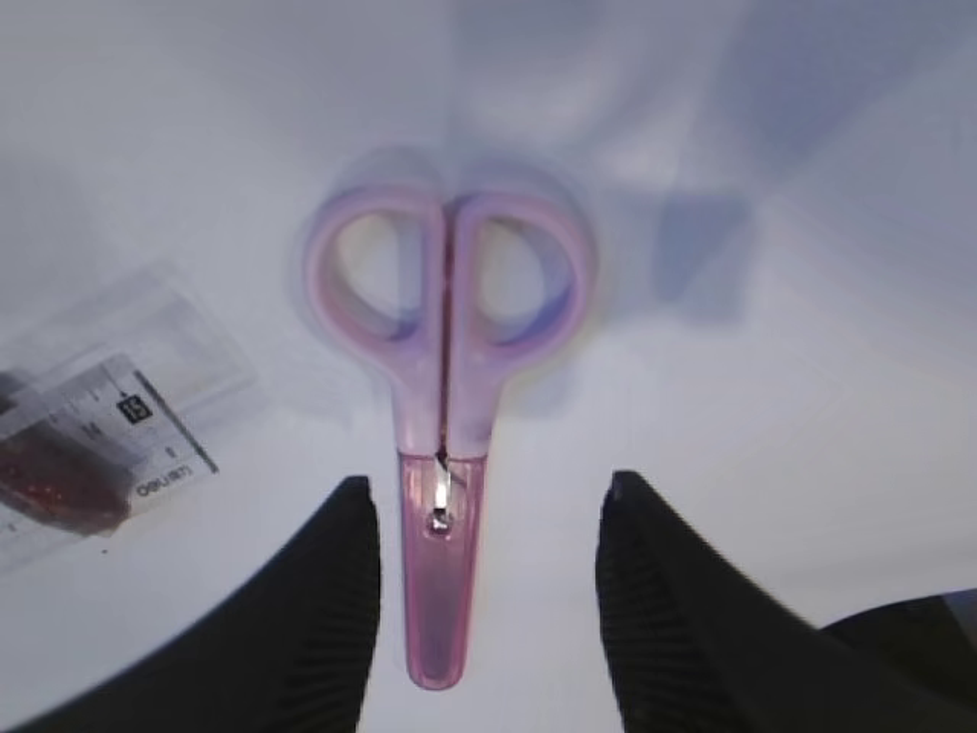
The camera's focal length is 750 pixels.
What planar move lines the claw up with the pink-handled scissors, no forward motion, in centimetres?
0.7 to the left; 0.7 up
